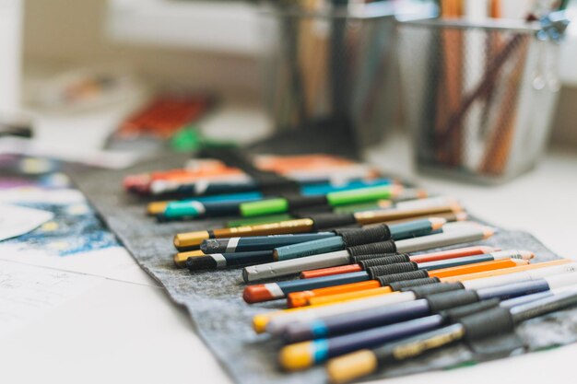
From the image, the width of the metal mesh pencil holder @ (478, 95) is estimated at 96 mm.
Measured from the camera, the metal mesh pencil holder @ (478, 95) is 650 mm away.
